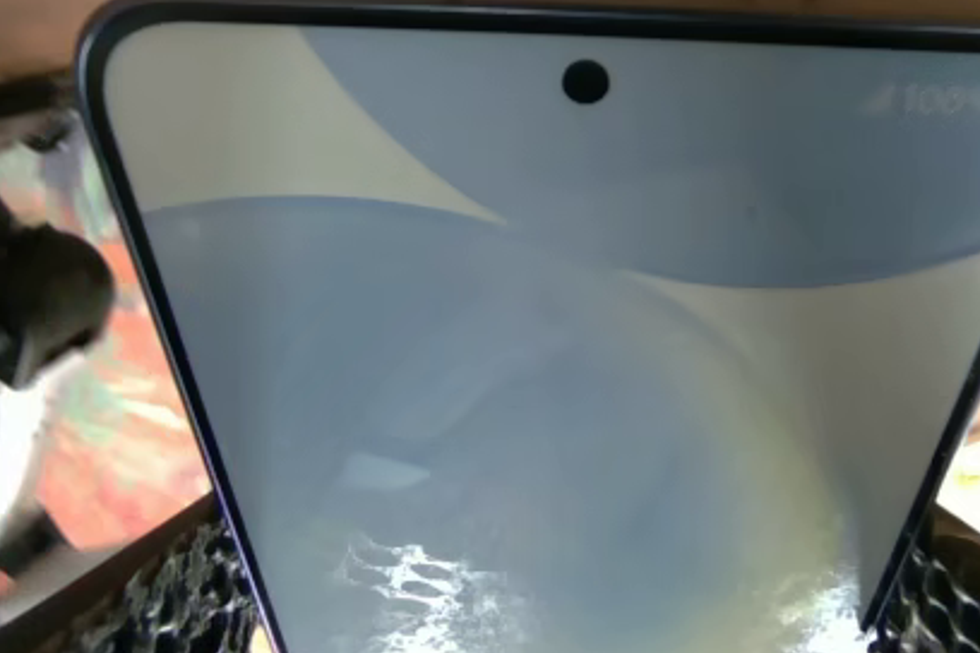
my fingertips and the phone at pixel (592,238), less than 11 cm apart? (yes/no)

Yes.

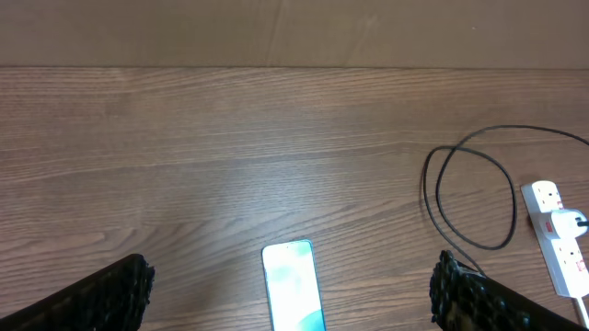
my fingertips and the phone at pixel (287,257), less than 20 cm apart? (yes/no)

No.

